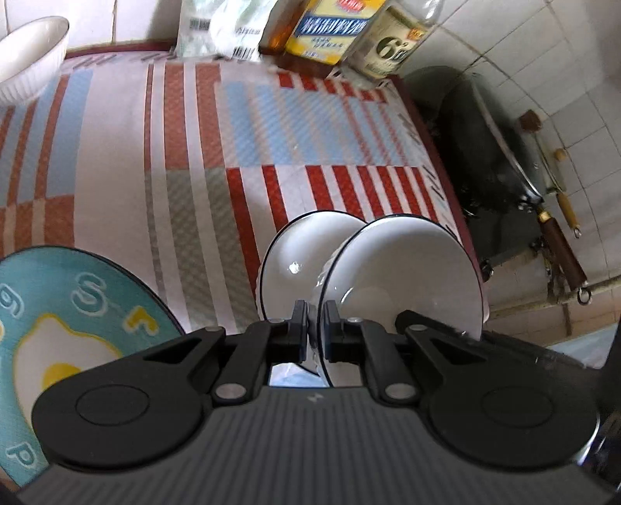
Verify: the striped mat near <194, 155> has smaller depth from the camera than the dark wok near <485, 148>. True or false?
True
Does the spot at <541, 271> appear closer to the camera than the spot at <251, 186> in this picture? True or false?
False
I need to know if the spot at <487, 261> is closer than 20 cm to the camera. True or false?
False
Which is the far one, the spot at <249, 48> or the spot at <299, 370>?
spot at <249, 48>
8 cm: is the spot at <130, 252> farther than that from the camera? True or false?
True
